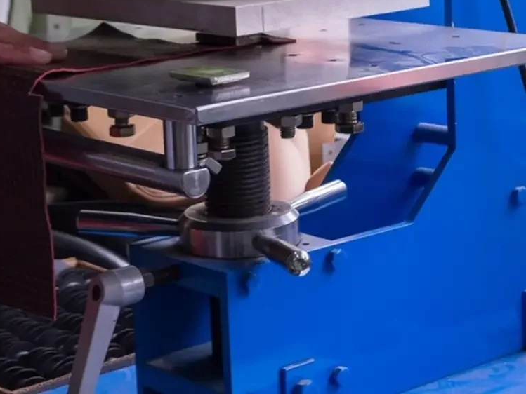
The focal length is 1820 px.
Operator: So how far away from us is the metal rod at <122, 162> in this picture, in feet? Answer in a sentence.
Robot: The metal rod at <122, 162> sits about 4.6 ft away.
Operator: For this image, determine the depth of the maroon textured material at <4, 188>. Use feet. Answer in a sentence.
Robot: The maroon textured material at <4, 188> sits about 4.9 ft away.
Operator: I'm wondering how far the maroon textured material at <4, 188> is from the metal rod at <122, 162>. Use feet. Tell me briefly.
Robot: Close to 0.4 ft.
Operator: Does the camera see the point at <413, 153> from a shorter distance than the point at <129, 289>? True or false?
Robot: false
Operator: Would you say the point at <517, 78> lies more than 10 ft from where the camera is? True or false?
Robot: false
Operator: Tell me the distance between the camera and the point at <123, 282>. Use feet. Answer in a sentence.
Robot: It's roughly 4.7 ft from the lens.
Operator: Estimate the real-world distance between the point at <413, 153> and the point at <129, 289>. Use feet. Answer in a sentence.
Robot: I'd say 1.4 ft.
